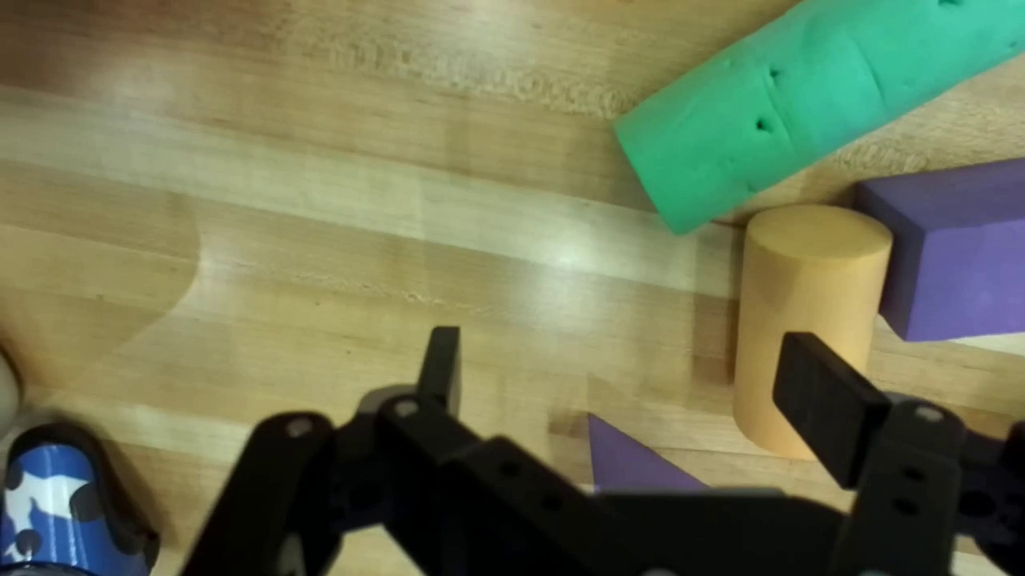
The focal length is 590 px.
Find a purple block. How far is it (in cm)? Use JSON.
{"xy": [972, 269], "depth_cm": 15.1}
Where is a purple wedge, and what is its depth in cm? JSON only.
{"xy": [630, 464], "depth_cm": 22.5}
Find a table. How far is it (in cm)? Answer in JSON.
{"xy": [319, 264], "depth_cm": 21.0}
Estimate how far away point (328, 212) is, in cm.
19.9
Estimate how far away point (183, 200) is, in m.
0.20
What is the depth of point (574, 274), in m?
0.20
